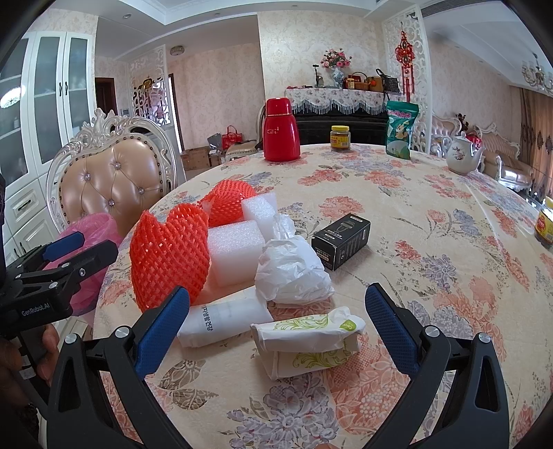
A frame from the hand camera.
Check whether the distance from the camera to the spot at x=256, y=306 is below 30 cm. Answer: yep
